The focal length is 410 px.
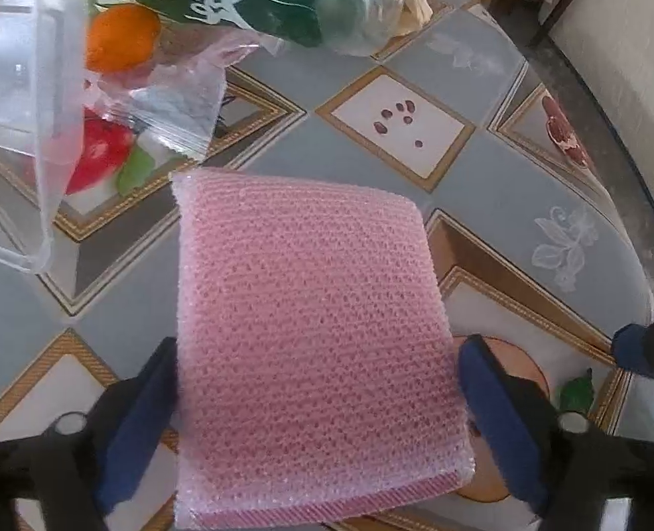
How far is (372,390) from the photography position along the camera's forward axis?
107 millimetres

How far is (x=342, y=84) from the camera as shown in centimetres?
20.0

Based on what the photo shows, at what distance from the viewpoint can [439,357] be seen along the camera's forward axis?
0.12 m

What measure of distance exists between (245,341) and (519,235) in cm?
14.3

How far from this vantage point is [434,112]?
209mm

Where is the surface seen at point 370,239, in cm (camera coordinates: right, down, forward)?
(1.4, -0.8, 12.7)

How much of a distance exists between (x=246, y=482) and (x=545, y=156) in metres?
0.23

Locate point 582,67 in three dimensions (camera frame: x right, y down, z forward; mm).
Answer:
(1092, -814, 1324)

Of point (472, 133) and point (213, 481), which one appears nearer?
point (213, 481)

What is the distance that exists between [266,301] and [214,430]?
1.48 inches

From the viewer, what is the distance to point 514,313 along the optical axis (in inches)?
6.40

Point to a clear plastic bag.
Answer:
(170, 101)

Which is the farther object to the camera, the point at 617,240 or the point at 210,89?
the point at 617,240

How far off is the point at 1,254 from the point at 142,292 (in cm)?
6.1

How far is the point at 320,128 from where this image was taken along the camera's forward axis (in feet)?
0.59

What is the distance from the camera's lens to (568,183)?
0.21 metres

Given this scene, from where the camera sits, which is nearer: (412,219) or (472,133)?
(412,219)

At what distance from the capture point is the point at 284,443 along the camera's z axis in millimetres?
97
